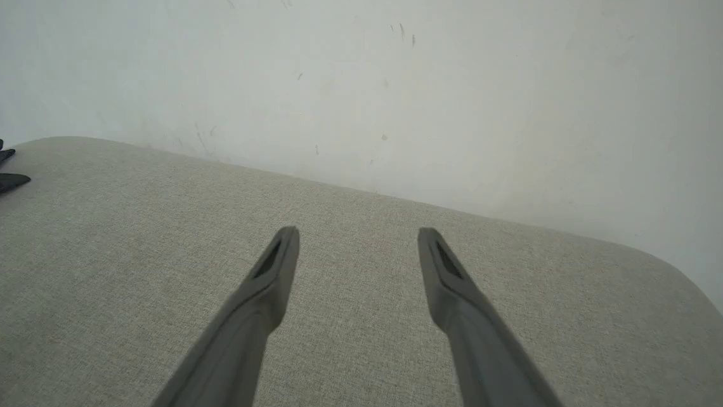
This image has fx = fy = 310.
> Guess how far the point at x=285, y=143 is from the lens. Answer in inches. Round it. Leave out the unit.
23
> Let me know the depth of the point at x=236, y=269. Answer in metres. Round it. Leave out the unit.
0.29
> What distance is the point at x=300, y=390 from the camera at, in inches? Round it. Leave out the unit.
8
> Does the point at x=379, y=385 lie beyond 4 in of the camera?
yep
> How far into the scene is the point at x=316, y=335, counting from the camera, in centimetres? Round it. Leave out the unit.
24
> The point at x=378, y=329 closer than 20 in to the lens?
yep
